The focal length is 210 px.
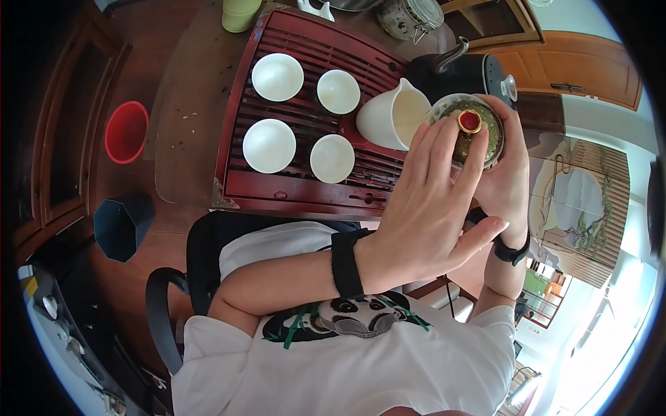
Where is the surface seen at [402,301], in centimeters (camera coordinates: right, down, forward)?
(10.3, 15.0, 31.5)

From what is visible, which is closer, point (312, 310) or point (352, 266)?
point (352, 266)

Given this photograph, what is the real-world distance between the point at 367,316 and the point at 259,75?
0.300 meters

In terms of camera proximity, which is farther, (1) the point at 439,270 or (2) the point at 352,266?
(2) the point at 352,266

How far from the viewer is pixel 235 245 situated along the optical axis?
13.87 inches

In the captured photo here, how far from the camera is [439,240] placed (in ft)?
0.532

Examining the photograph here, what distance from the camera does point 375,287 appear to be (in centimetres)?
18.6

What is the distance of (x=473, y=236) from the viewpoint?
6.05 inches

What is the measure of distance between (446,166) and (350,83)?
0.467 feet

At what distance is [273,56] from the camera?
16.6 cm

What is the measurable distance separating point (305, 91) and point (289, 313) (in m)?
0.278

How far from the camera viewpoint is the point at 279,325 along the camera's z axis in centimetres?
21.5

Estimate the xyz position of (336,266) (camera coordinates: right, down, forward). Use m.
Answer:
(-0.002, 0.054, 0.195)

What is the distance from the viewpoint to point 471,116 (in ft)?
0.509

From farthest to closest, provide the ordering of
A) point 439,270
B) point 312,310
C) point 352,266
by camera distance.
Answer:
point 312,310, point 352,266, point 439,270

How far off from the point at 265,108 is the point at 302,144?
0.214ft

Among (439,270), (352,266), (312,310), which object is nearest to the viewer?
(439,270)

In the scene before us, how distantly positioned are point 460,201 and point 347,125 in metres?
0.175

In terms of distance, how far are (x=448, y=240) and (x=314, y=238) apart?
0.882ft

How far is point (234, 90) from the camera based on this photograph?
190 mm

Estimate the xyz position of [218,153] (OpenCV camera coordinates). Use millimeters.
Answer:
(-133, -62, 204)

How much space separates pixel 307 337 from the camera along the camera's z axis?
19.4cm
